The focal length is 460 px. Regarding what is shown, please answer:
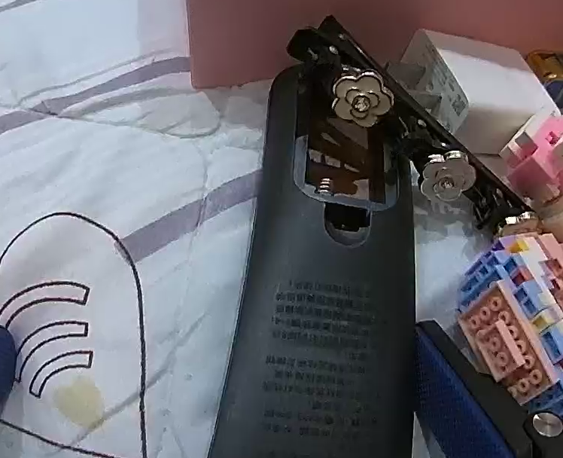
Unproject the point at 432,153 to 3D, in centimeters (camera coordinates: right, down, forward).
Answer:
(3.9, -1.9, 11.4)

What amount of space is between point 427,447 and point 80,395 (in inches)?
3.17

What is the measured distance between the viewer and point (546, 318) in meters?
0.09

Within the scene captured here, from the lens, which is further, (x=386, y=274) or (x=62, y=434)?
(x=386, y=274)

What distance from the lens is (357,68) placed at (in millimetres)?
116

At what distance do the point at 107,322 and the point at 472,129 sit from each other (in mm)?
116

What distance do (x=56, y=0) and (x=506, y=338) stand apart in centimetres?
19.7

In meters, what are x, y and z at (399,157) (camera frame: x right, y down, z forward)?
(0.032, -0.019, 0.122)

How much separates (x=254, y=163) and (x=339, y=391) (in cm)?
6.8

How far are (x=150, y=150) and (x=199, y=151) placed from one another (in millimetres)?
14

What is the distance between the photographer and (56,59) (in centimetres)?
14.1

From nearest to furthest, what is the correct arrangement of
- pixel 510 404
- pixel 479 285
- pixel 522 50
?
pixel 510 404
pixel 479 285
pixel 522 50

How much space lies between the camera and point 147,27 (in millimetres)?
155

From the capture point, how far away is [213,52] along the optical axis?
0.439 feet

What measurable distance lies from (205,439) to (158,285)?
0.04m

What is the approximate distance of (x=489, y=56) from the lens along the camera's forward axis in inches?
5.68

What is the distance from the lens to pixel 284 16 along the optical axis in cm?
12.8

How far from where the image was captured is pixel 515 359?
0.09 m

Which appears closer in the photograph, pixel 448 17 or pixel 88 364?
pixel 88 364

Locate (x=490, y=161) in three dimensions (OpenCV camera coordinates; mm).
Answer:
(71, -21, 143)

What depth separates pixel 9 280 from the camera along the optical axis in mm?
101

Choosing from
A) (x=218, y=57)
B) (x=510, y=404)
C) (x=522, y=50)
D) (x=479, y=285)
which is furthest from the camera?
(x=522, y=50)

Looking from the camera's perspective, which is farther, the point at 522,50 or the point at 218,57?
the point at 522,50
